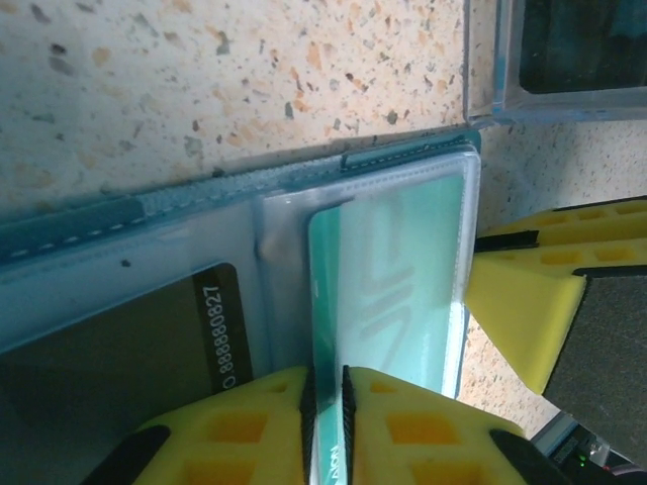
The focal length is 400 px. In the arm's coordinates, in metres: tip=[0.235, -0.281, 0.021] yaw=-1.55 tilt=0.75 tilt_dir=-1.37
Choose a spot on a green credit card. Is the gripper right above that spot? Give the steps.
Green credit card: at (394, 293)
Where the gripper would land: (328, 386)
Offset right in the image ≈ 0.023 m
Offset up in the image ≈ 0.018 m
Image right, in the arm's axes = (cos(yaw), sin(yaw)) = (cos(-1.55), sin(-1.55)) = (0.021, -1.000)
Image up, in the arm's axes = (-sin(yaw), cos(yaw)) = (1.000, 0.021)
Move = offset right × image right + offset up × image up = 0.023 × (0.021, -1.000) + 0.018 × (1.000, 0.021) = (0.018, -0.023) m
Goal = tip + move = (0.235, -0.281) + (0.018, -0.023) = (0.253, -0.304) m
Distance to move = √(0.018² + (-0.023)²) = 0.029 m
Lined up (within 0.02 m)? 0.029 ≥ 0.02, so no
